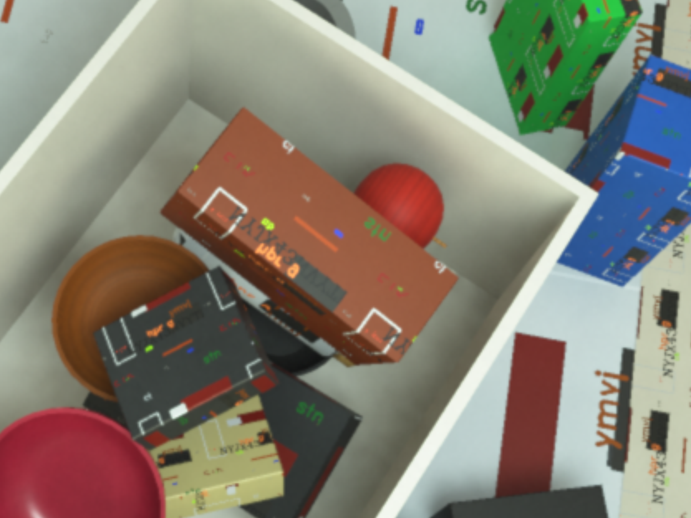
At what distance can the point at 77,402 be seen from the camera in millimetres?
988

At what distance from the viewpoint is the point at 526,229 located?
3.045ft

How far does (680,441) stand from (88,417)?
1.104 metres

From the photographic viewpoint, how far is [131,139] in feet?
3.263

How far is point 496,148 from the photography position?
85.8 cm

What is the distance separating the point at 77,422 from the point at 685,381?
44.26 inches

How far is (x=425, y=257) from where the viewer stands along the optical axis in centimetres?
82.1

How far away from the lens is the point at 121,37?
845 millimetres

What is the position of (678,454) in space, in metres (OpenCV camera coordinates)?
(0.417, 0.245, 1.761)

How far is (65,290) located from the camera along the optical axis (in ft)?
2.799

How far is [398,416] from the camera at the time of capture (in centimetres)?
101.5

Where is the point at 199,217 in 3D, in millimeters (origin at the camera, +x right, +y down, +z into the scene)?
(-86, -24, 816)

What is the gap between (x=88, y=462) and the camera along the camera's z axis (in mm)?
853

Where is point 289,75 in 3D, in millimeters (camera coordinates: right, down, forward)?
(-38, -124, 939)

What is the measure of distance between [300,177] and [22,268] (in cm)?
23.8

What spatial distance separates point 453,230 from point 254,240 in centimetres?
23.7
